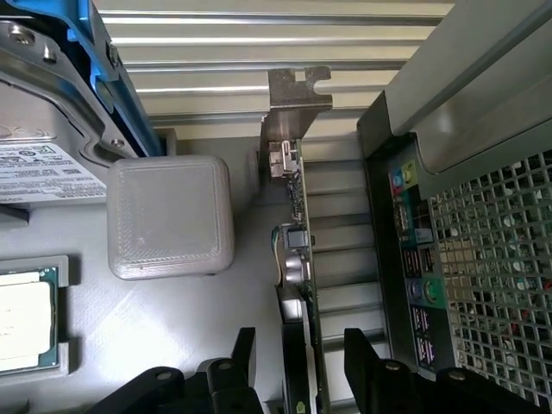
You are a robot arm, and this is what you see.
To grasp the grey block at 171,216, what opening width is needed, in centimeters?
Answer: Roughly 2.8 centimeters
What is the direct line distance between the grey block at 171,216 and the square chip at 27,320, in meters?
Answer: Roughly 0.161 meters
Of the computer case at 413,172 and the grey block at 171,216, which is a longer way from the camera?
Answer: The computer case
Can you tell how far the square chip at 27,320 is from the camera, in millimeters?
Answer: Roughly 179 millimeters
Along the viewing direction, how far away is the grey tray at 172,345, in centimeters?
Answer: Roughly 19.9 centimeters
